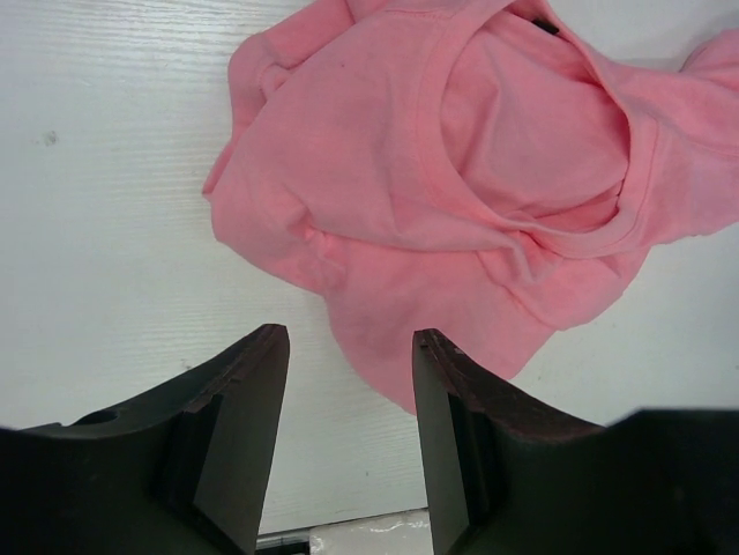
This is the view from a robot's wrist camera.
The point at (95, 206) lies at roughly 25.3 cm from the camera.
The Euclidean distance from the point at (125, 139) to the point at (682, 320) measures 42.3 cm.
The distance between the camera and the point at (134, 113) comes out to 24.5 cm.
